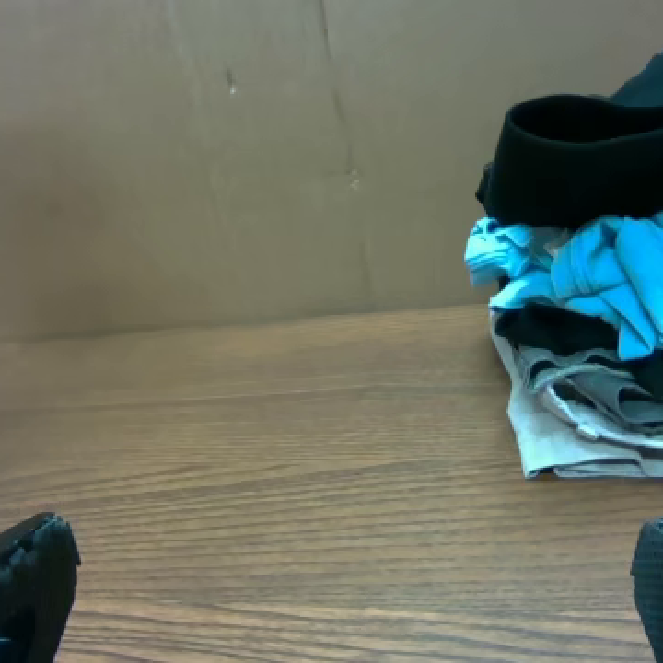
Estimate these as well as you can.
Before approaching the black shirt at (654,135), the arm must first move 14.3 cm right and 3.7 cm up.
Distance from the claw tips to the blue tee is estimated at 29.1 cm.
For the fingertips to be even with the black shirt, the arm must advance 22.8 cm.
